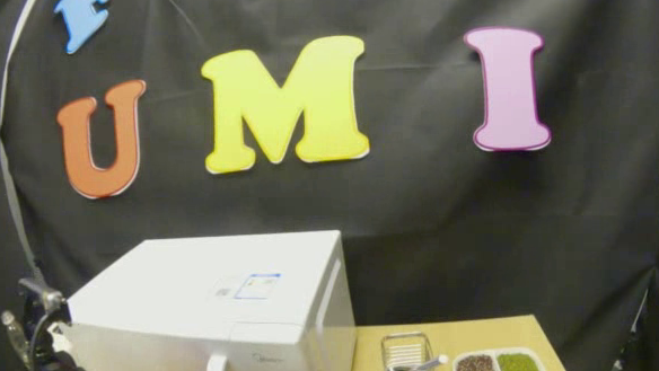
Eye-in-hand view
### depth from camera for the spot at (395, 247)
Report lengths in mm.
762

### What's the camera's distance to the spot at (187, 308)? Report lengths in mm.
408

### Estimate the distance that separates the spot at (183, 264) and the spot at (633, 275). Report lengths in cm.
102.3

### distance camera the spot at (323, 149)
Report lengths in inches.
29.9

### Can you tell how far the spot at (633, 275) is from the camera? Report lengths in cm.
65.3

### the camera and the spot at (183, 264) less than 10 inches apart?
No

